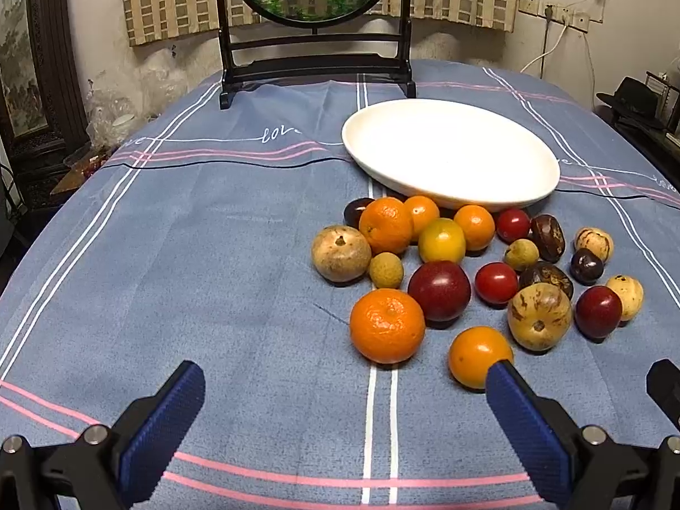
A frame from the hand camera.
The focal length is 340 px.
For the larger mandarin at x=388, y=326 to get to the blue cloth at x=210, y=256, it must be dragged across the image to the left.
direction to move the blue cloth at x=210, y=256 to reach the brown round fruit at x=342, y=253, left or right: right
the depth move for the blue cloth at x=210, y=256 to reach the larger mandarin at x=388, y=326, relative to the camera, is closer
